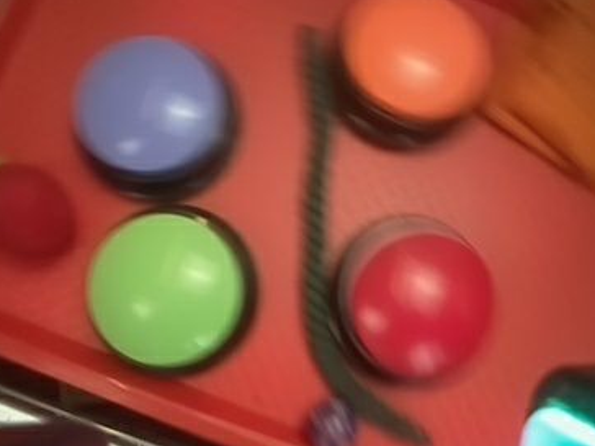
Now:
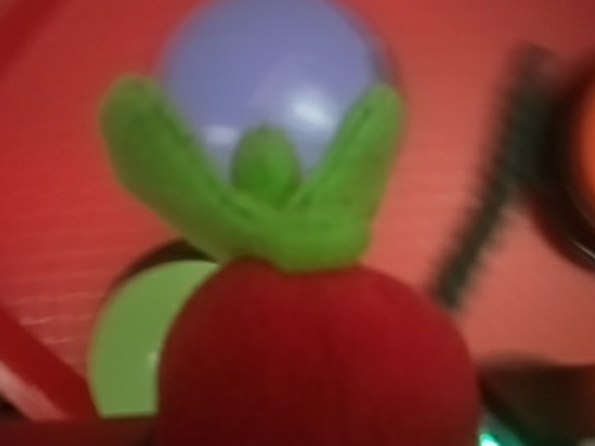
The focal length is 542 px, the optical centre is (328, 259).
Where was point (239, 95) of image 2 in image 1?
[131, 110]
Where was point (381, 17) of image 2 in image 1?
[207, 41]
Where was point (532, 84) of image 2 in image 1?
[317, 50]
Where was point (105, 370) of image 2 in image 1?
[102, 311]
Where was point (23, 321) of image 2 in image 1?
[32, 319]
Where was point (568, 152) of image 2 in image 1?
[349, 80]
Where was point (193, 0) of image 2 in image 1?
[80, 71]
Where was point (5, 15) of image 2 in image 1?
out of view
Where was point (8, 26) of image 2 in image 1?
out of view
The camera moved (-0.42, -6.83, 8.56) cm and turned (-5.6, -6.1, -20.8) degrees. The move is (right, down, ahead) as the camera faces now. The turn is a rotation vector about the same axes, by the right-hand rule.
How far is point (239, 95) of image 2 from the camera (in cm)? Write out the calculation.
Same point in image 1: (131, 110)
Lens distortion: small
Corrected for the turn = (131, 110) rotated by (5.6, 6.1, 20.8) degrees = (262, 6)
Parallax in y = 6 - 95 = -89 px
Pixels from centre = 6 - 259 = -253 px
Depth = (focal length * move down - pixels from centre * move ahead) / parallax = (542 * (-6.83) - (-253) * 8.56) / (-89) = (-3701.86 - (-2165.68)) / (-89) = -1536.18 / (-89) = 17.3 cm
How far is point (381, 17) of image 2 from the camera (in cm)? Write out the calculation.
Same point in image 1: (207, 41)
Lens distortion: small
Corrected for the turn = (207, 41) rotated by (5.6, 6.1, 20.8) degrees = (358, -40)
Parallax in y = -40 - 17 = -57 px
Pixels from centre = -40 - 259 = -299 px
Depth = (focal length * move down - pixels from centre * move ahead) / parallax = (542 * (-6.83) - (-299) * 8.56) / (-57) = (-3701.86 - (-2559.44)) / (-57) = -1142.42 / (-57) = 20.0 cm
